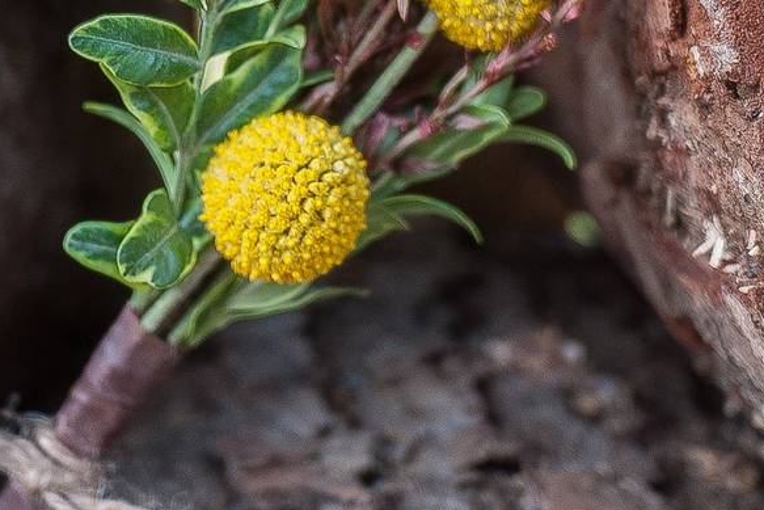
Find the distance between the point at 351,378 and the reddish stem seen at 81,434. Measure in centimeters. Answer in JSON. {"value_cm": 6.8}
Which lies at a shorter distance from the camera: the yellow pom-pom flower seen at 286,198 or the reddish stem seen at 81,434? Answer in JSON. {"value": "yellow pom-pom flower"}
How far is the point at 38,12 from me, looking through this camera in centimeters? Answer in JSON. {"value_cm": 30.9}
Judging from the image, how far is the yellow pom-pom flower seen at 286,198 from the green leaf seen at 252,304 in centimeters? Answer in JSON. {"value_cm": 3.4}
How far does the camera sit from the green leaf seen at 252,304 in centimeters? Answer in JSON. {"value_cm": 24.9}
